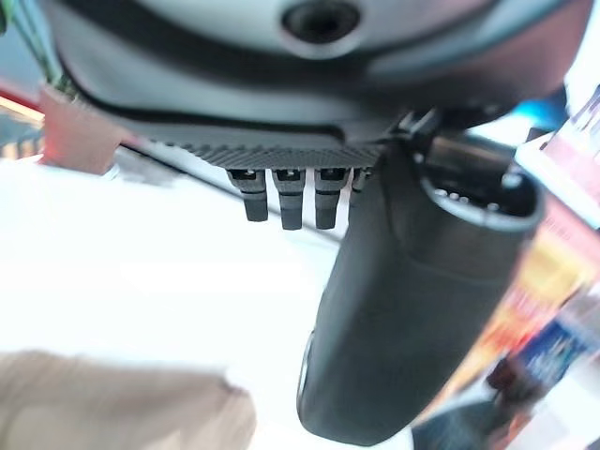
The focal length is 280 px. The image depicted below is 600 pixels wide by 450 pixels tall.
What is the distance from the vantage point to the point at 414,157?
0.060 meters

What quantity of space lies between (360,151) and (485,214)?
0.032 m

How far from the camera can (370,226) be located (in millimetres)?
70

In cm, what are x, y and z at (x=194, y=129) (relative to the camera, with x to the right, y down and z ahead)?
(-2.6, -2.4, 6.2)

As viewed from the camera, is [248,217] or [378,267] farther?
[248,217]

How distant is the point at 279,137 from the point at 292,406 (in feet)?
0.763

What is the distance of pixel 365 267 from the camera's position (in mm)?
73

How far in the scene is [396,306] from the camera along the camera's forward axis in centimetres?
7.4

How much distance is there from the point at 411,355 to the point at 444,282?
2.9 cm

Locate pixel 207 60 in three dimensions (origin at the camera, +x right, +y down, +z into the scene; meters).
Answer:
(-0.018, -0.030, 0.048)

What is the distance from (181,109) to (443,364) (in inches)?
3.61

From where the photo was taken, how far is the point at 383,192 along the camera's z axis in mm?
66

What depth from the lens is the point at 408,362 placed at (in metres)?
0.082

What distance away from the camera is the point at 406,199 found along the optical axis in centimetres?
6.0

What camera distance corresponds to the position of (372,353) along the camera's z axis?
0.276ft

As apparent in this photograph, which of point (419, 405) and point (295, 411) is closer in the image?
point (419, 405)

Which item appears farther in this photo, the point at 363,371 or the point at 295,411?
the point at 295,411

